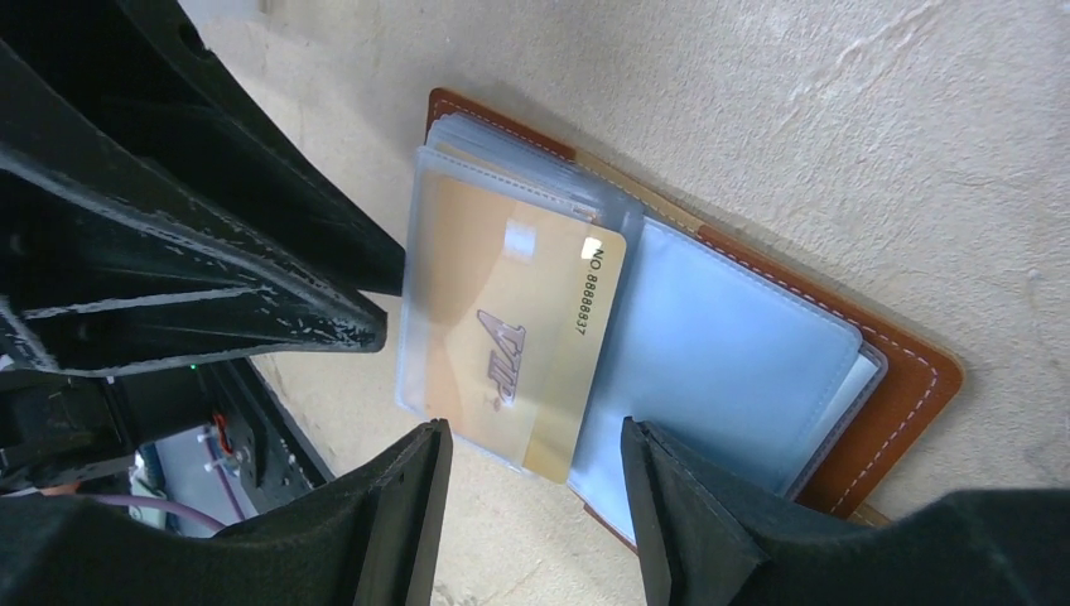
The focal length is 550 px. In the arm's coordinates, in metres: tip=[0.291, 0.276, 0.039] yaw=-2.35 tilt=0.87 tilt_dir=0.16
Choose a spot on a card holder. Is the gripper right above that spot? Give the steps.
Card holder: at (919, 385)
Where the gripper would land: (561, 395)
Offset right in the picture ≈ 0.079 m
Offset up in the picture ≈ 0.025 m
Picture right, in the arm's axes = (cos(yaw), sin(yaw)) = (cos(-2.35), sin(-2.35)) = (-0.703, -0.711)
Picture up, in the arm's axes = (-sin(yaw), cos(yaw)) = (0.711, -0.703)
Move = offset right · picture right + offset up · picture up = 0.079 · (-0.703, -0.711) + 0.025 · (0.711, -0.703) = (-0.038, -0.074) m
New position = tip + move = (0.291, 0.276) + (-0.038, -0.074) = (0.253, 0.202) m
Length of the move = √((-0.038)² + (-0.074)²) = 0.083 m
Lined up (within 0.02 m)? 0.083 ≥ 0.02, so no
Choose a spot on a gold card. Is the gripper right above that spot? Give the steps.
Gold card: at (514, 265)
Where the gripper would land: (561, 395)
Offset right in the picture ≈ -0.012 m
Offset up in the picture ≈ 0.037 m
Picture right, in the arm's axes = (cos(yaw), sin(yaw)) = (cos(-2.35), sin(-2.35)) = (-0.703, -0.711)
Picture up, in the arm's axes = (-sin(yaw), cos(yaw)) = (0.711, -0.703)
Move = offset right · picture right + offset up · picture up = -0.012 · (-0.703, -0.711) + 0.037 · (0.711, -0.703) = (0.035, -0.017) m
New position = tip + move = (0.291, 0.276) + (0.035, -0.017) = (0.326, 0.259) m
Length of the move = √(0.035² + (-0.017)²) = 0.039 m
Lined up (within 0.02 m)? 0.039 ≥ 0.02, so no
